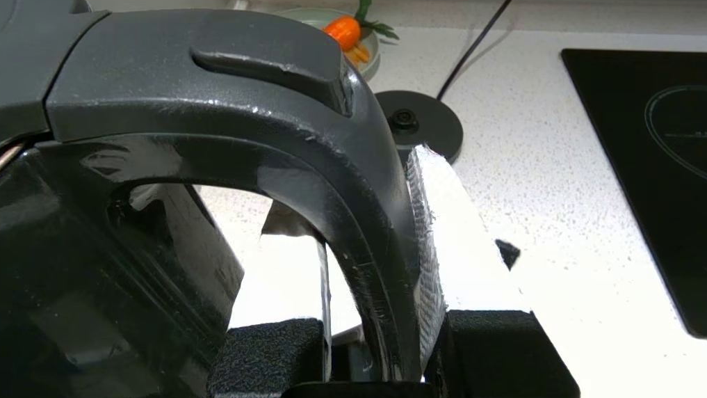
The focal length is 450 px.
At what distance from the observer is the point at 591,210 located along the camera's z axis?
48.4 cm

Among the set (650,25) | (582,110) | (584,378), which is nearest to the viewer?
(584,378)

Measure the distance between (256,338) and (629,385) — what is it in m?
0.397

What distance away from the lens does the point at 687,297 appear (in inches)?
16.57

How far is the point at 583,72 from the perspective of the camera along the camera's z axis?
63.4cm

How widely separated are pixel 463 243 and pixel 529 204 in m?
0.427

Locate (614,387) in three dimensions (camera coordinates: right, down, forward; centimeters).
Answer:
(20.6, 14.9, 37.1)

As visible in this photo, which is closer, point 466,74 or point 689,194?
point 689,194

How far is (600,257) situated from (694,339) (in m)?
0.094

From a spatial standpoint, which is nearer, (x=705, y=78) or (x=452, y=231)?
(x=452, y=231)

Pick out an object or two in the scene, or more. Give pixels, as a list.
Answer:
- kettle (87, 211)

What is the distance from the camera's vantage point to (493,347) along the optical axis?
7.3 centimetres

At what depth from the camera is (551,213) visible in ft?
1.571

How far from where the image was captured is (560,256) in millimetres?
447

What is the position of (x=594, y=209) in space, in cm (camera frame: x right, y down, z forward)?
(24.9, 1.0, 48.4)

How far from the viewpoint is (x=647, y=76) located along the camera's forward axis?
629 millimetres

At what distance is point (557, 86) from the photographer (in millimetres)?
619

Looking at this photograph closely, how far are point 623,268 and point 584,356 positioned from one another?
0.345 feet
